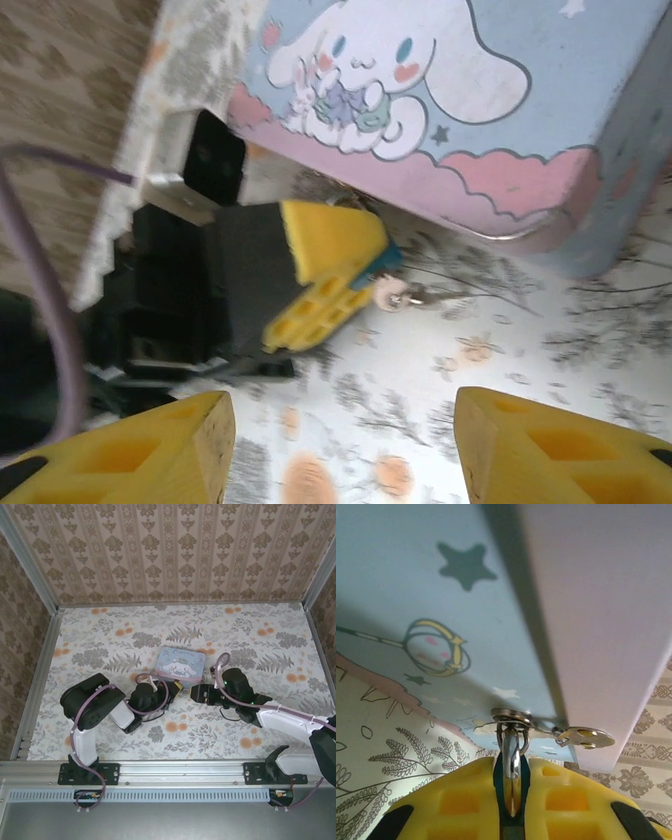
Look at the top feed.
Sideways move to line up with the blue box at (547,96), please. In mm, please. No need to be exact. Reply in plain English.
For the blue box at (547,96): 48 mm right.
How far forward must the end effector still travel before its fingertips come level with the blue box at (547,96) in mm? No need to be exact. Reply in plain English.
The blue box at (547,96) is 32 mm ahead.
